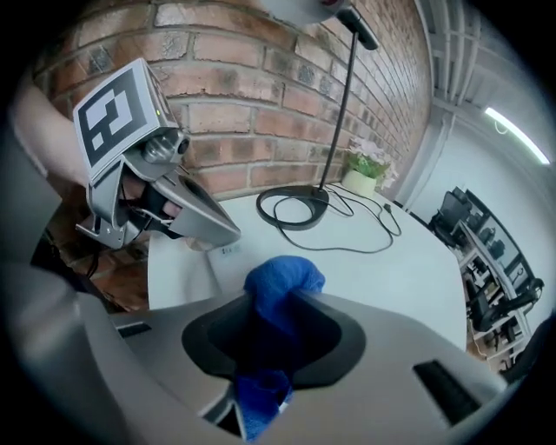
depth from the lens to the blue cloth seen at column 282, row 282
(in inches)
3.9 inches.

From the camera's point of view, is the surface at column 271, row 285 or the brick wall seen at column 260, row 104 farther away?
The brick wall seen at column 260, row 104.

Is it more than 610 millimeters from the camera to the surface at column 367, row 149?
No.

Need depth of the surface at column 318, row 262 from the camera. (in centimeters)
19.0 centimeters.

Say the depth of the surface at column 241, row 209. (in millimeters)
261 millimeters.

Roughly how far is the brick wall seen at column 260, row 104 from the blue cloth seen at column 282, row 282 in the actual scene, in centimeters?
28.6 centimeters.

